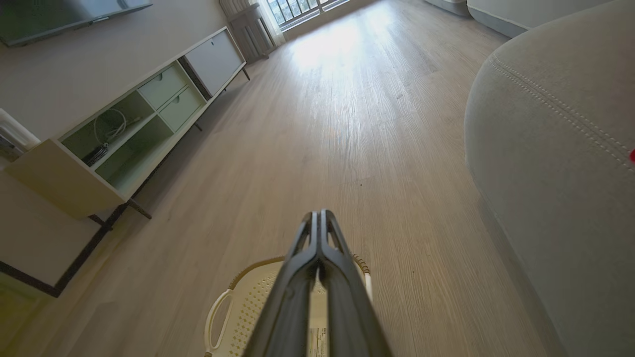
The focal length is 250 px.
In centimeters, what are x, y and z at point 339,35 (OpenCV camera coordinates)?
(22.4, -137.4, 236.0)

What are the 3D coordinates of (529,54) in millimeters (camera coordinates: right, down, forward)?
(281, -162, 312)

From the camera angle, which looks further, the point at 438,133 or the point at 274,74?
the point at 274,74

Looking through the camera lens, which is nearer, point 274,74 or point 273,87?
point 273,87

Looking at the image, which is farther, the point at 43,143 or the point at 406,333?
the point at 43,143

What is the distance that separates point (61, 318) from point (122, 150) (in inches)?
36.89

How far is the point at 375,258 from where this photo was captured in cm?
58.0

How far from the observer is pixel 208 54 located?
1.931m

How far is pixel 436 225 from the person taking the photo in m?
0.575

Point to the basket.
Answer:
(243, 307)

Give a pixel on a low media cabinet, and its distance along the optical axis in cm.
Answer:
(129, 129), 129.7 cm

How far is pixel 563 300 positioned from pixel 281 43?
144.45 inches

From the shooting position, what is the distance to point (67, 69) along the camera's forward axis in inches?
51.71

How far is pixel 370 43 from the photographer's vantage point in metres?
1.796

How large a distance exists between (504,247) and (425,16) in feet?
5.998

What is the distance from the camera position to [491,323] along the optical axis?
40.6cm

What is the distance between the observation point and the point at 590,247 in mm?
198

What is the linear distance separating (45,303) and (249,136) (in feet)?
4.140

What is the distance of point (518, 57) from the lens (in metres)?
0.326
